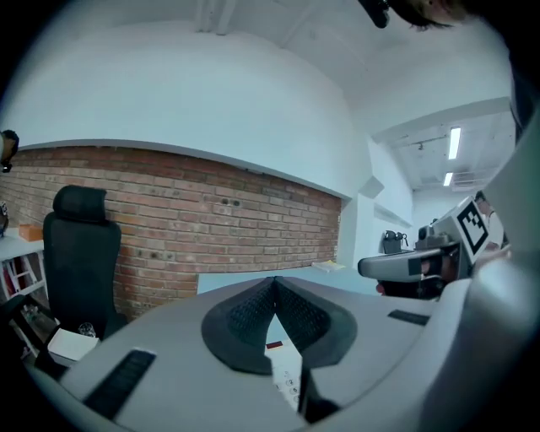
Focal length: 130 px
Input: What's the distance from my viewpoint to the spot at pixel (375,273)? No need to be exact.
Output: 5 inches
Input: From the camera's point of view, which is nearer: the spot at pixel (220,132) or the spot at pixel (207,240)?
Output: the spot at pixel (220,132)
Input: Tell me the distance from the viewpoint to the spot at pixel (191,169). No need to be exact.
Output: 26 inches
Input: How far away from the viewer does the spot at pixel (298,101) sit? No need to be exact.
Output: 34 inches
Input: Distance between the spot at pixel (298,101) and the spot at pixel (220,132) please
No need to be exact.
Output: 30 inches
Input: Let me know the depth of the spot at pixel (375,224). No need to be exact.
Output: 68 inches
